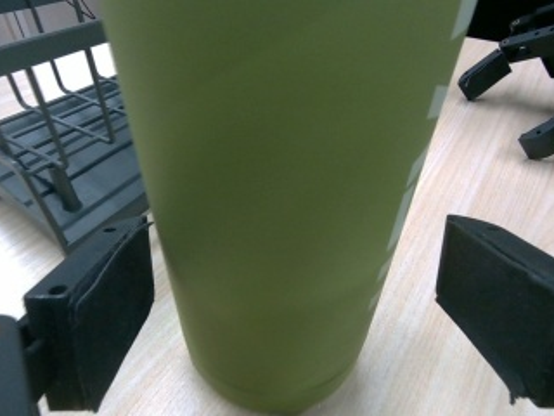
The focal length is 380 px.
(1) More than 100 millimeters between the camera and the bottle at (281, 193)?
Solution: No.
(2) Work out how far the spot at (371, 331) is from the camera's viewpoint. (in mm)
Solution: 163 millimeters.
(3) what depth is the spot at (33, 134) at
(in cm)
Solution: 20.2 centimeters.
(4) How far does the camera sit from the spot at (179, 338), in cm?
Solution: 15.8 centimeters.
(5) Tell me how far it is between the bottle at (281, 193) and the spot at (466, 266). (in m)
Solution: 0.049 meters.
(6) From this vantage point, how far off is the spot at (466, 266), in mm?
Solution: 87 millimeters.
